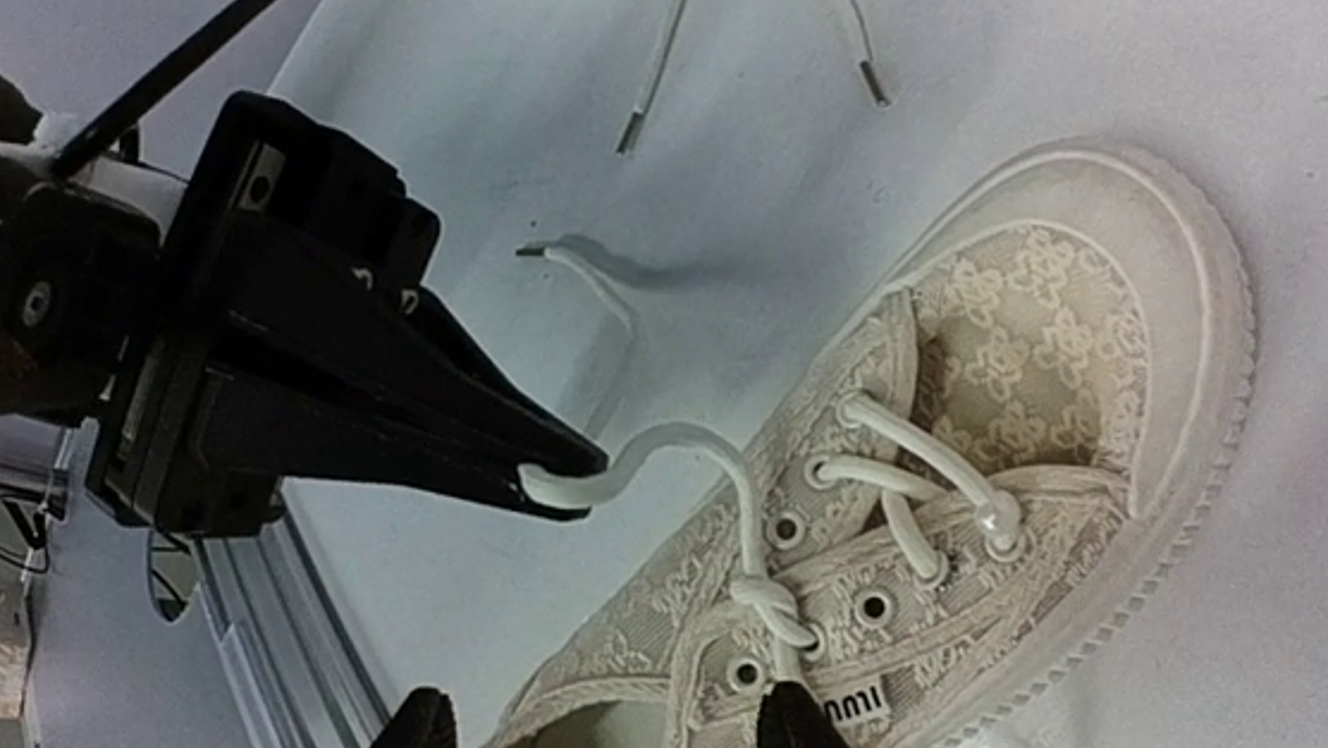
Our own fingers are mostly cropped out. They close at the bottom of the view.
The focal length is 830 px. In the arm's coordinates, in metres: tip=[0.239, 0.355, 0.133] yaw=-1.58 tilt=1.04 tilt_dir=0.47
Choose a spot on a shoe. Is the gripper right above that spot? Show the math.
Shoe: pixel (1080, 371)
Spot straight below the gripper: (875, 673)
Gap right in the image ≈ 0.050 m
Gap up in the image ≈ 0.058 m
Image right, in the arm's axes = (cos(yaw), sin(yaw)) = (cos(-1.58), sin(-1.58)) = (-0.009, -1.000)
Image up, in the arm's axes = (-sin(yaw), cos(yaw)) = (1.000, -0.009)
Move = gap right × image right + gap up × image up = 0.050 × (-0.009, -1.000) + 0.058 × (1.000, -0.009) = (0.058, -0.051) m
Target = tip + move = (0.239, 0.355) + (0.058, -0.051) = (0.297, 0.304) m
Length of the move = √(0.058² + (-0.051)²) = 0.077 m
Lined up (within 0.02 m)? 0.077 ≥ 0.02, so no
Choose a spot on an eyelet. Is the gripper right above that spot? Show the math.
Eyelet: pixel (746, 672)
Spot straight below the gripper: (875, 673)
Gap right in the image ≈ -0.028 m
Gap up in the image ≈ 0.002 m
Image right, in the arm's axes = (cos(yaw), sin(yaw)) = (cos(-1.58), sin(-1.58)) = (-0.009, -1.000)
Image up, in the arm's axes = (-sin(yaw), cos(yaw)) = (1.000, -0.009)
Move = gap right × image right + gap up × image up = -0.028 × (-0.009, -1.000) + 0.002 × (1.000, -0.009) = (0.002, 0.028) m
Target = tip + move = (0.239, 0.355) + (0.002, 0.028) = (0.241, 0.383) m
Length of the move = √(0.002² + 0.028²) = 0.028 m
Lined up (within 0.02 m)? 0.028 ≥ 0.02, so no
